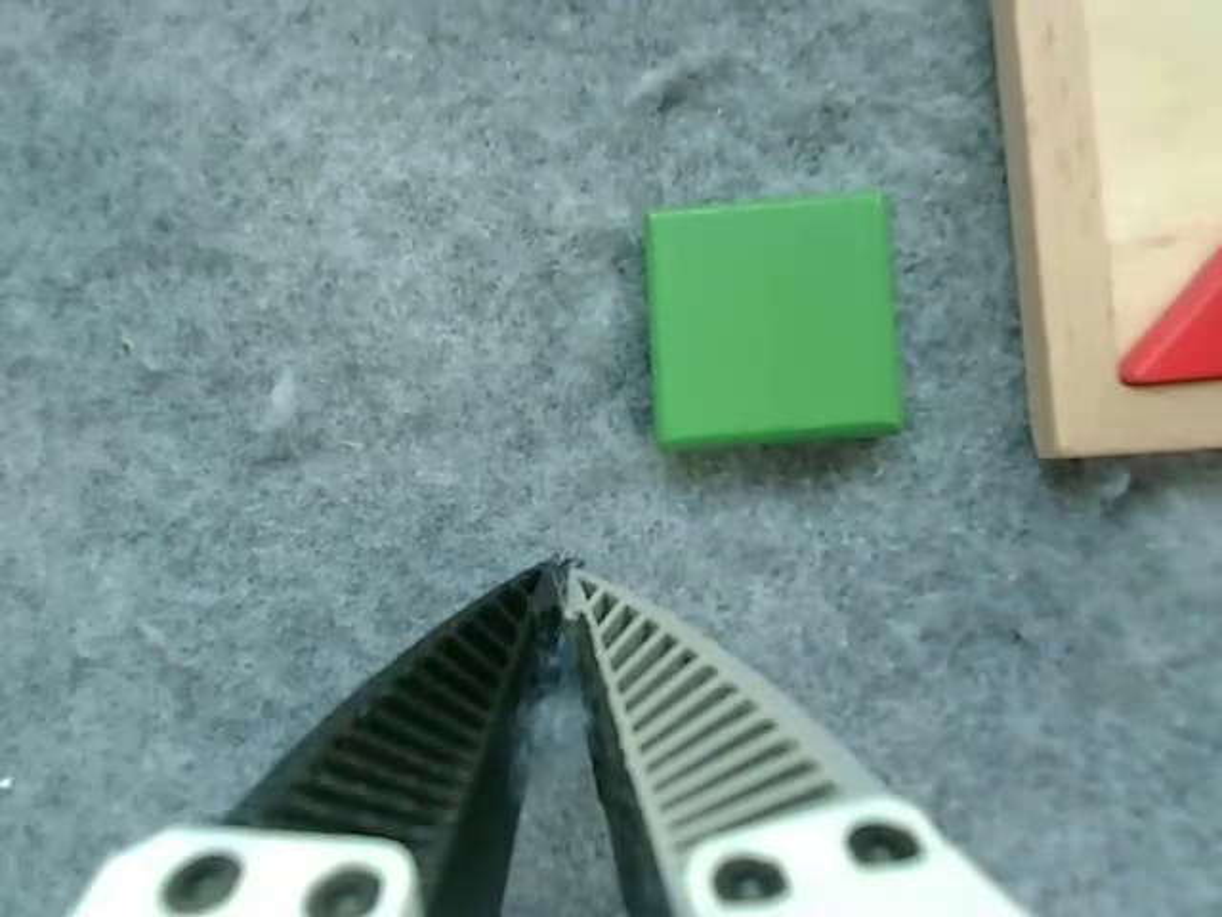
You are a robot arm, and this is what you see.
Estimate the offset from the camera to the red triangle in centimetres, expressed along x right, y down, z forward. (7.7, -1.5, 11.6)
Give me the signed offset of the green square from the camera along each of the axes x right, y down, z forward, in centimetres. (2.3, -1.8, 12.2)
